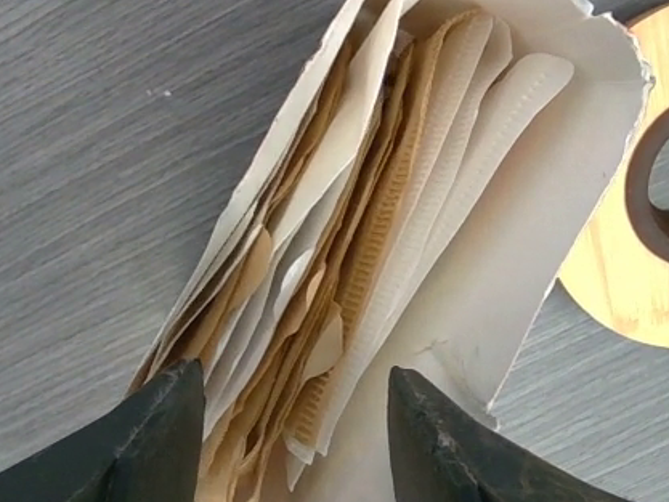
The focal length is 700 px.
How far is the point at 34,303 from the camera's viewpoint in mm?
261

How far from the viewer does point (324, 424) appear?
15.5 cm

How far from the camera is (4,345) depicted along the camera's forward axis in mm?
264

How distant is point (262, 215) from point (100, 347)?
15.4 centimetres

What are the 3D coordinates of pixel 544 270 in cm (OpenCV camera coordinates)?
(3.9, 0.4, 13.2)

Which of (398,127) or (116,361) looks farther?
(116,361)

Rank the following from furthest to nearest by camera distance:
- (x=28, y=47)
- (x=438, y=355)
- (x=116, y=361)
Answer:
1. (x=116, y=361)
2. (x=28, y=47)
3. (x=438, y=355)

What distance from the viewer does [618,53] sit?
12.8cm

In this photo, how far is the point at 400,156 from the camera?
155mm

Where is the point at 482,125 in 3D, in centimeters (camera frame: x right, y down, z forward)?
(3.2, -2.7, 15.2)

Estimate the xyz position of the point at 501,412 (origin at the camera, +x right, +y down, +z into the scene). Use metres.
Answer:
(0.068, 0.066, 0.282)

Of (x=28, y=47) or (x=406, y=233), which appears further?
(x=28, y=47)

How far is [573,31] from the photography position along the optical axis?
0.134 m

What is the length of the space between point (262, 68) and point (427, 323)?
5.16 inches

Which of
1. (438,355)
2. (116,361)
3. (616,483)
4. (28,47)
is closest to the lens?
(438,355)

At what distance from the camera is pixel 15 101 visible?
24.3cm

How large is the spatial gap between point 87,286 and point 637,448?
0.765ft

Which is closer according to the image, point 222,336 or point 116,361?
point 222,336

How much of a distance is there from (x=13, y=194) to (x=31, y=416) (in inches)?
3.55

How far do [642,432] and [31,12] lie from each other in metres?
0.284

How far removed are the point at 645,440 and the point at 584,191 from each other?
7.91 inches

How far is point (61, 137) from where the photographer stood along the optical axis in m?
0.247

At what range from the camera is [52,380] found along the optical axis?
0.880ft
